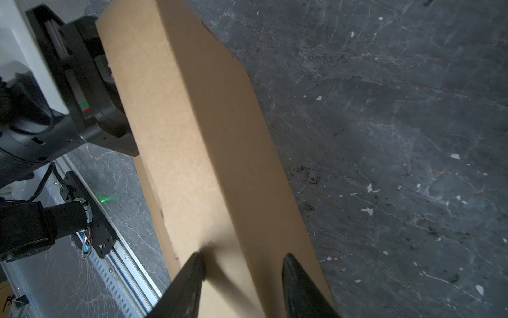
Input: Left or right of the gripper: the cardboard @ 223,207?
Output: left
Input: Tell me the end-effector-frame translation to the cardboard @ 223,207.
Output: left by 0.011 m, up by 0.029 m, forward by 0.006 m
